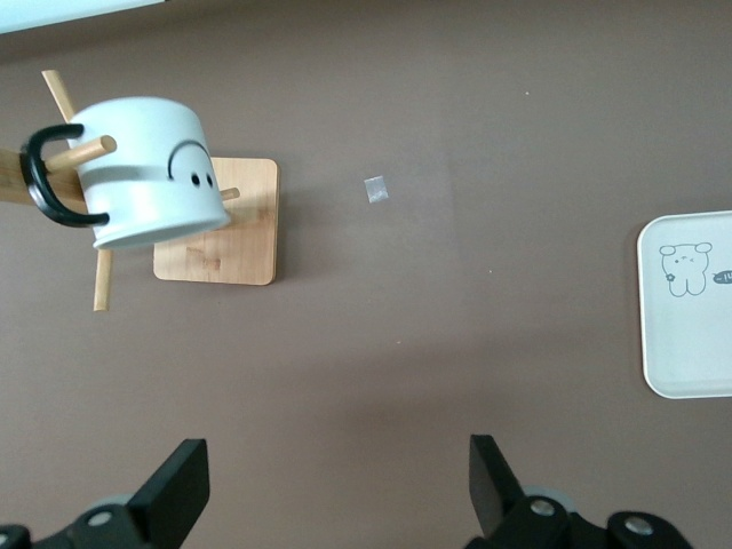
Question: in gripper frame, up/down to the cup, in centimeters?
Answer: up 11.0

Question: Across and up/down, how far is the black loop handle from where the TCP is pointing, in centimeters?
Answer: left 18.0 / up 9.8

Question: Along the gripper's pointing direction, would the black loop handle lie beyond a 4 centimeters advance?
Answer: yep

